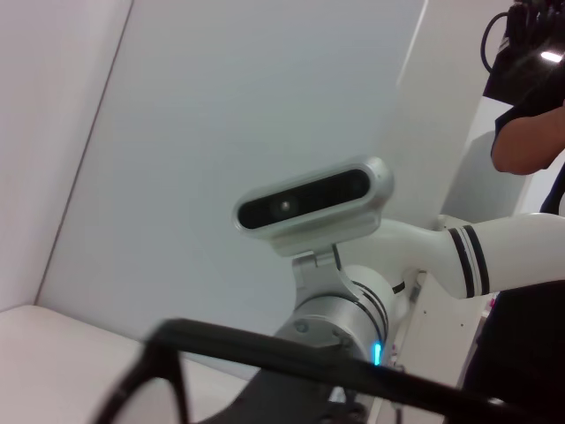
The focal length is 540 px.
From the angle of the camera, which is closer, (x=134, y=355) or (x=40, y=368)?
(x=40, y=368)

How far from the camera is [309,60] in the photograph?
75.2 centimetres

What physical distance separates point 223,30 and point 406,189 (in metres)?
0.95

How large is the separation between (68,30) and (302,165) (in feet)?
1.11

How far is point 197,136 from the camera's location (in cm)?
76.8

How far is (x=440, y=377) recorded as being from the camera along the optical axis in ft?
5.77

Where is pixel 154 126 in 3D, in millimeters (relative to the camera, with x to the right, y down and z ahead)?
(-175, -126, 774)

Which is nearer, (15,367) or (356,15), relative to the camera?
(15,367)

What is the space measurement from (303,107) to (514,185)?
1.76 m

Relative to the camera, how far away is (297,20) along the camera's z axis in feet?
2.46

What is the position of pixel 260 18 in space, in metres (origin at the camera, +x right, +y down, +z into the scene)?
(-0.022, -0.275, 0.756)

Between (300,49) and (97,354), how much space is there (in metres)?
0.49

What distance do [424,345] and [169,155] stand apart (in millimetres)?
1283

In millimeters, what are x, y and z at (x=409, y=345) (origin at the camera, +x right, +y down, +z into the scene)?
(433, 430, 1769)

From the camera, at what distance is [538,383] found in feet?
2.89

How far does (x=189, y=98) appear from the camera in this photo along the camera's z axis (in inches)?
30.25

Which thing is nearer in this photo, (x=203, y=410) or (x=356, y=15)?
(x=203, y=410)

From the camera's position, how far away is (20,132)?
1.998 ft

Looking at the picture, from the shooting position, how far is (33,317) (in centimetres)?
73.4

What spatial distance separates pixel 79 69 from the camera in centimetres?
69.1

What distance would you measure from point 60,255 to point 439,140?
1.11 meters
